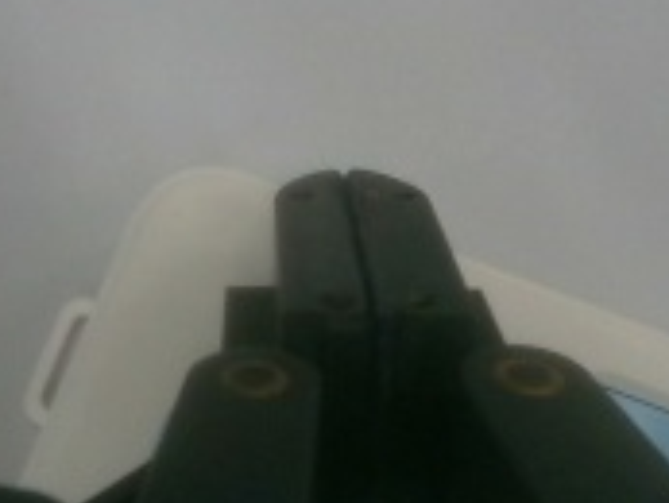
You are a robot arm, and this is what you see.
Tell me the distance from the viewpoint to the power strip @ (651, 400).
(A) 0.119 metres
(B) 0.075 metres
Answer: (A)
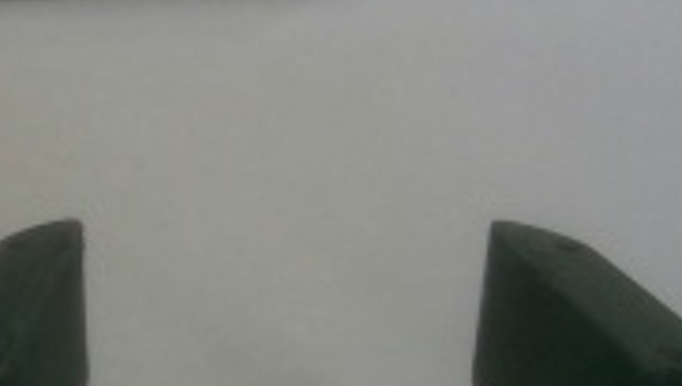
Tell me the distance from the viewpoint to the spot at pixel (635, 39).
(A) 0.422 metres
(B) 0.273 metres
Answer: (B)
